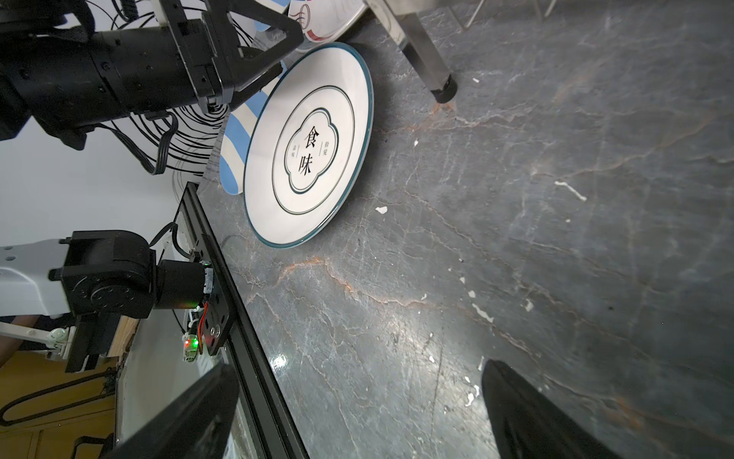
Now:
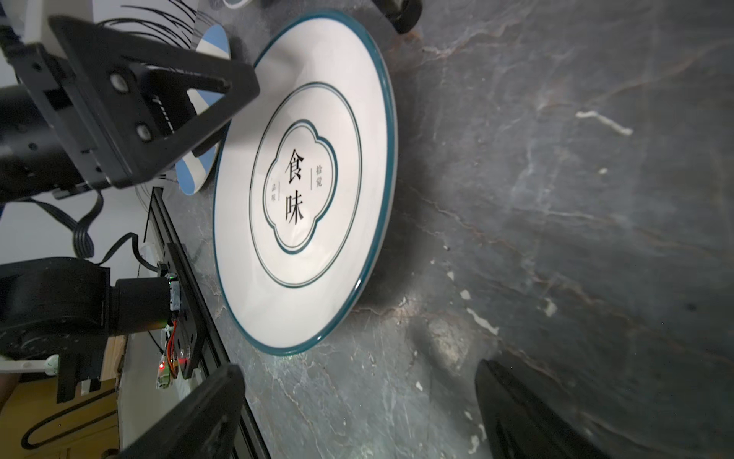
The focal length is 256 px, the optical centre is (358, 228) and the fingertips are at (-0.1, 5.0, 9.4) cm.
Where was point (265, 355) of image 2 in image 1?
[296, 336]
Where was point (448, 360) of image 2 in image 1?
[455, 340]
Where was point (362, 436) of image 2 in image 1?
[381, 398]
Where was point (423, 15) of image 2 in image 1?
[457, 94]
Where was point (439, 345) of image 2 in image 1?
[449, 329]
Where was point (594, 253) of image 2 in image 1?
[558, 272]
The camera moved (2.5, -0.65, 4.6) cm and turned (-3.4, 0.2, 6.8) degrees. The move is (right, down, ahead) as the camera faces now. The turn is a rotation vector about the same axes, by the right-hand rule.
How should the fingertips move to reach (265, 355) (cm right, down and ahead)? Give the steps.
In image 1: (296, 336)
Lens distortion: small
With the camera's turn undone = (296, 336) rotated by (3.4, -0.2, -6.8) degrees = (309, 325)
Disparity in x = 309 - 265 = 44 px
Pixels from centre = 309 - 358 = -49 px
Depth = (focal length * move right - pixels from centre * move ahead) / disparity = (256 * 2.5 - (-49) * 4.6) / 44 = (640 - (-225.4)) / 44 = 865.4 / 44 = 19.7 cm
Right of the camera ~ -7.2 cm
Down from the camera ~ 9.2 cm
From the fingertips = (right, down, depth) - fingertips = (-7.2, 9.2, 19.7) - (-0.1, 5.0, 9.4) = (-7.1, 4.2, 10.3) cm
Is that point where the fingertips would close? no
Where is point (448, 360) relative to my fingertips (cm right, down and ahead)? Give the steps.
In image 1: (455, 340)
Lens distortion: small
With the camera's turn undone = (455, 340) rotated by (3.4, -0.2, -6.8) degrees = (463, 310)
Disparity in y = 310 - 360 = -50 px
Pixels from centre = 310 - 228 = 82 px
Depth = (focal length * move down - pixels from centre * move ahead) / disparity = (256 * (-0.65) - 82 * 4.6) / (-50) = (-166.4 - 377.2) / (-50) = -543.6 / (-50) = 10.9 cm
Right of the camera ~ 3.8 cm
Down from the camera ~ 5.3 cm
From the fingertips = (right, down, depth) - fingertips = (3.8, 5.3, 10.9) - (-0.1, 5.0, 9.4) = (3.9, 0.3, 1.5) cm
Is that point where the fingertips would close? maybe
